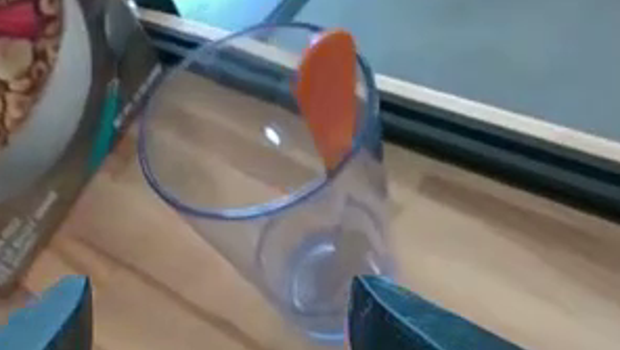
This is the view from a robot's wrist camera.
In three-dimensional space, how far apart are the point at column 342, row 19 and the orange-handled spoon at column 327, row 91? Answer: 1.587 meters
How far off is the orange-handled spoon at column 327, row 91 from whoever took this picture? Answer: 0.183 meters
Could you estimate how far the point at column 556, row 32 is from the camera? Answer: 1.523 meters
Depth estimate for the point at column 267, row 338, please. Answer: 0.349 meters
